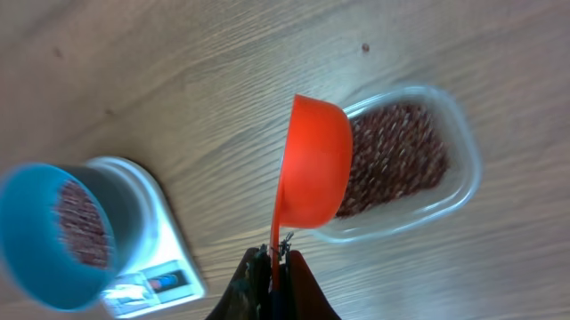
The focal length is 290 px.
I'd like the distance from the camera to the surface at (435, 76).
A) 602 mm
B) 290 mm
C) 1251 mm
B

I'd like the distance from the camera to the surface at (394, 212).
A) 154 mm
B) 289 mm
B

I'd like the distance from the camera to the surface at (16, 125).
A) 151 mm
B) 256 mm
C) 435 mm
C

I'd like the distance from the camera to the surface at (447, 252).
A) 594 mm
B) 1142 mm
C) 309 mm
C

I'd like the distance from the camera to the surface at (447, 269).
A) 855 mm
B) 516 mm
C) 1417 mm
D) 312 mm
D

